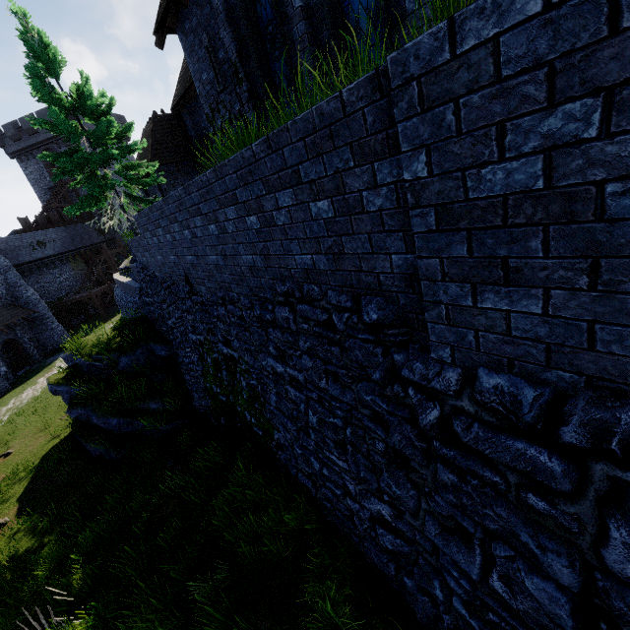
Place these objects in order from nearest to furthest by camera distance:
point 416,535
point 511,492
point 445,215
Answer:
point 445,215, point 511,492, point 416,535

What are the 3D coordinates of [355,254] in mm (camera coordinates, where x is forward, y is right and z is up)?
(3096, 401, 595)

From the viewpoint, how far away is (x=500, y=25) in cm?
151

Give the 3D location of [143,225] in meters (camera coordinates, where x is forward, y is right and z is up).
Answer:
(9.35, -5.10, 2.64)

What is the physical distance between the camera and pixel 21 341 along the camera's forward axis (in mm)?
26109

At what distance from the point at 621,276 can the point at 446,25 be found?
159 cm

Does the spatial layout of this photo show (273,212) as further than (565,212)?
Yes

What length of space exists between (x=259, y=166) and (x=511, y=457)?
3.71m

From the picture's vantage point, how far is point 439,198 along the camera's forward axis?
6.92 feet

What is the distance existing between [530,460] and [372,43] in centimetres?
804

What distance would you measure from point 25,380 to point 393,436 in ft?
99.2

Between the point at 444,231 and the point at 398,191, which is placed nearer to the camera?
the point at 444,231

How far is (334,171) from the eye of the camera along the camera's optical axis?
2836mm

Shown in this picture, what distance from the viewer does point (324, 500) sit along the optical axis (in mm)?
5152

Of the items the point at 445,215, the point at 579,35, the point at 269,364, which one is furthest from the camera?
the point at 269,364

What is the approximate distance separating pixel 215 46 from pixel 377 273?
11.9 meters

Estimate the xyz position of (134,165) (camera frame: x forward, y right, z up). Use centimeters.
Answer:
(1491, -855, 706)

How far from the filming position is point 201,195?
5242mm

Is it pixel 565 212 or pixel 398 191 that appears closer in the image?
pixel 565 212

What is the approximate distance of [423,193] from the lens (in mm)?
2178

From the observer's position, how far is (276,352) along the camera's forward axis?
5266 millimetres

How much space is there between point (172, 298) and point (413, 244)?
9.33 m

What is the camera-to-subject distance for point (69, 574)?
7.11 meters
